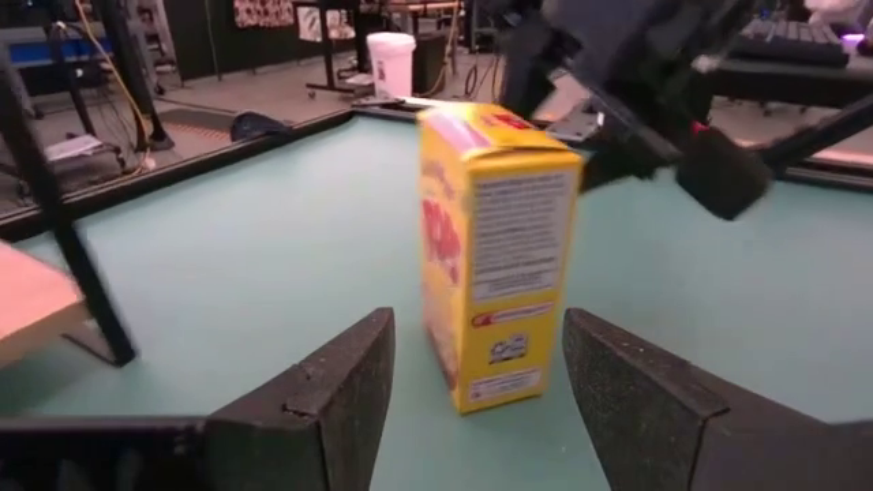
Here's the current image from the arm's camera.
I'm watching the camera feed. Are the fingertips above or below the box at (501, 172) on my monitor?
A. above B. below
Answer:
B
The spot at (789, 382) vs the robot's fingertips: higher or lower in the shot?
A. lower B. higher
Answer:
A
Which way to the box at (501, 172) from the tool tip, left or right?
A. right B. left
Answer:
A
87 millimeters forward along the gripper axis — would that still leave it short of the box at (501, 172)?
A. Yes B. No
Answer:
B
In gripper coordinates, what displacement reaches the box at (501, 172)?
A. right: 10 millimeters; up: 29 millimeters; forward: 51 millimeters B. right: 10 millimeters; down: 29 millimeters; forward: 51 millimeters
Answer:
A
